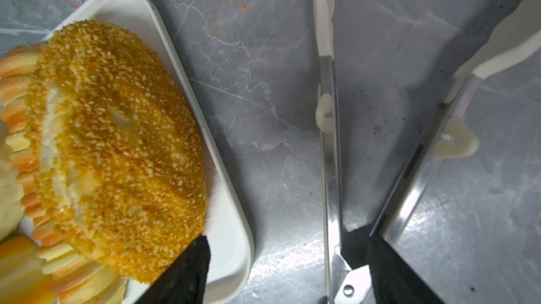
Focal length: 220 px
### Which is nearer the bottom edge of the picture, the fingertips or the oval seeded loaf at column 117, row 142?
The fingertips

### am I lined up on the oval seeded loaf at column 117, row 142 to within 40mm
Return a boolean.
False

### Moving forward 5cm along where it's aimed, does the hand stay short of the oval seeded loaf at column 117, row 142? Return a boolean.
False

